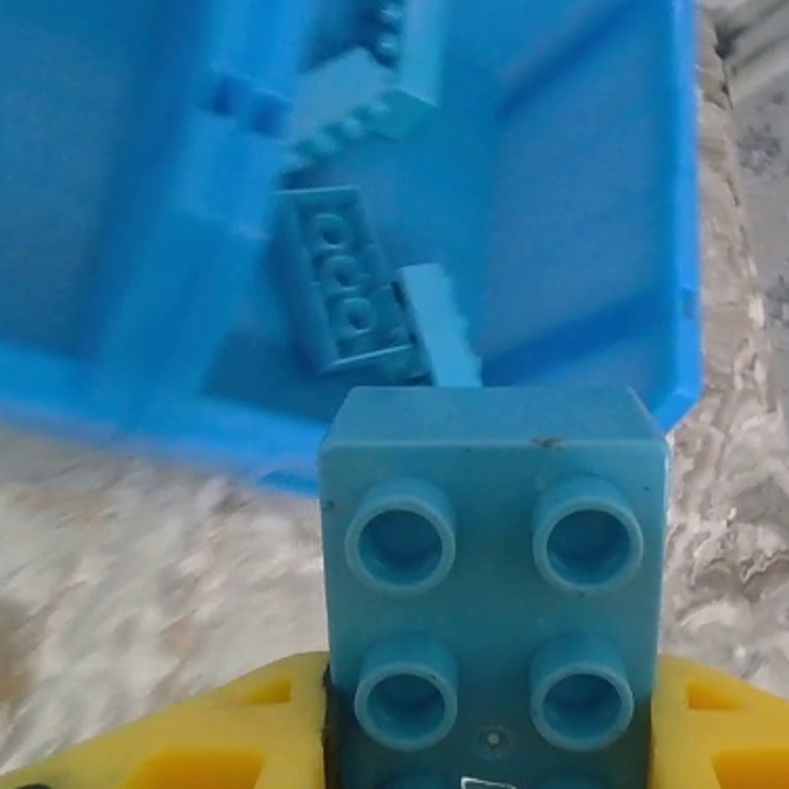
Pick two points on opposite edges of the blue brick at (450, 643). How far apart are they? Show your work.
Physical size ≈ 2.9 cm
Opposite edges: (330, 643), (656, 643)
Size in pixels = 656 - 330 = 326 px
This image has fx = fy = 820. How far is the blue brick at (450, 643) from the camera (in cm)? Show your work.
Distance = focal length × physical size / size in pixels = 820 × 2.9 / 326 = 7.3 cm
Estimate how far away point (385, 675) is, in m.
0.071
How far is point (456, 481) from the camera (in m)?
0.070
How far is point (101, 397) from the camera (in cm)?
20.0
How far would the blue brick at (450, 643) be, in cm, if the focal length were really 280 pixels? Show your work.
Distance = focal length × physical size / size in pixels = 280 × 2.9 / 326 = 2.5 cm
